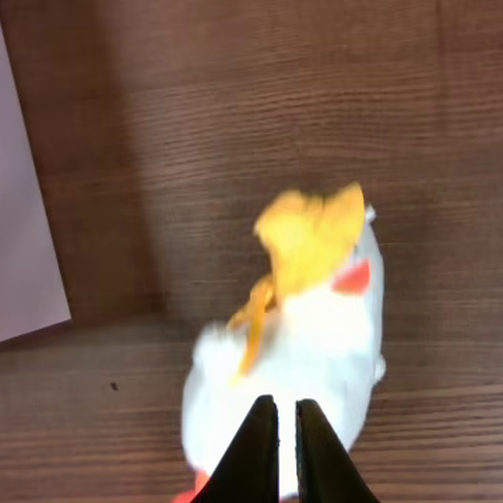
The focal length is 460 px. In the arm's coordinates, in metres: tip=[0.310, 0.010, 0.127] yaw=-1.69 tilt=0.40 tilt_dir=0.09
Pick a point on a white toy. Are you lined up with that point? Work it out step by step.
White toy: at (294, 351)
Where the gripper would land: (312, 340)
Gap right in the image ≈ -0.007 m
Gap up in the image ≈ -0.004 m
Image right, in the arm's axes = (cos(yaw), sin(yaw)) = (cos(-1.69), sin(-1.69)) = (-0.119, -0.993)
Image up, in the arm's axes = (-sin(yaw), cos(yaw)) = (0.993, -0.119)
Move = gap right * image right + gap up * image up = -0.007 * (-0.119, -0.993) + (-0.004) * (0.993, -0.119) = (-0.003, 0.007) m
New position = tip + move = (0.310, 0.010) + (-0.003, 0.007) = (0.307, 0.017) m
Distance to move = sqrt((-0.003)^2 + 0.007^2) = 0.008 m
Lined up (within 0.02 m)? 0.008 < 0.02, so yes
